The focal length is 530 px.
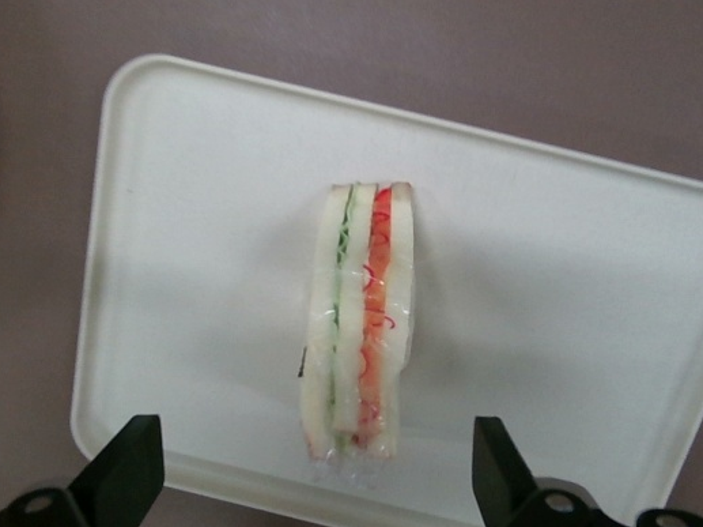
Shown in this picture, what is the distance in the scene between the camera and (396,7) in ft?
0.915

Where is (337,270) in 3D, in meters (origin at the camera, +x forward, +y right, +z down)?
(0.262, -0.007, 0.003)

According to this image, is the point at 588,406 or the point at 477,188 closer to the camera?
the point at 477,188

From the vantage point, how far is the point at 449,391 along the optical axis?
32.7 cm

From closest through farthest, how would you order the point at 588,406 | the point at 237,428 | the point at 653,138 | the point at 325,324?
1. the point at 325,324
2. the point at 653,138
3. the point at 588,406
4. the point at 237,428

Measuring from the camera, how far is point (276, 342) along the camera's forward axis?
330mm

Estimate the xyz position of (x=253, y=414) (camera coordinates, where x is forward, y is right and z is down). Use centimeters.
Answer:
(34.3, -6.3, 9.7)

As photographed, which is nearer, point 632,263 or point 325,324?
point 325,324

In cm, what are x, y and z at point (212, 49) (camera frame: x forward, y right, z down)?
(29.3, -7.7, -11.9)

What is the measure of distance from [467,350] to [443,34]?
181mm

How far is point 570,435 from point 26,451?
363mm

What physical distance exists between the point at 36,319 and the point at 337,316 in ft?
0.706

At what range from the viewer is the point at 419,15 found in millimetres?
279

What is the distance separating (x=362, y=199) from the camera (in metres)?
0.283

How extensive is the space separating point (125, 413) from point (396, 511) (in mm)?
190

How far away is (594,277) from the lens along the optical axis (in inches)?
11.90

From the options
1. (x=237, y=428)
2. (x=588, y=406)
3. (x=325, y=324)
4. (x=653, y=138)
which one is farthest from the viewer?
(x=237, y=428)

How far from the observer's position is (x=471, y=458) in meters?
0.337

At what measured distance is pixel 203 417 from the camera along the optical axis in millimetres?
346

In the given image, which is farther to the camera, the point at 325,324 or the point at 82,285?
the point at 82,285

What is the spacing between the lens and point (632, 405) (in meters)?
0.318

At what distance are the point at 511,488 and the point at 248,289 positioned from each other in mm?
233

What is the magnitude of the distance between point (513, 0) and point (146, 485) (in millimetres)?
275
